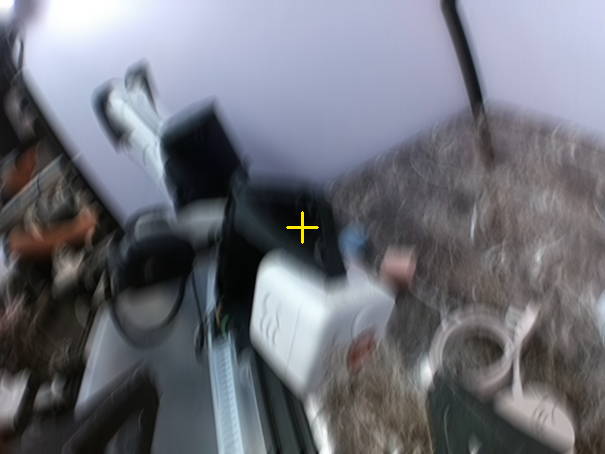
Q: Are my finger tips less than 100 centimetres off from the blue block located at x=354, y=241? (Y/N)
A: Y.
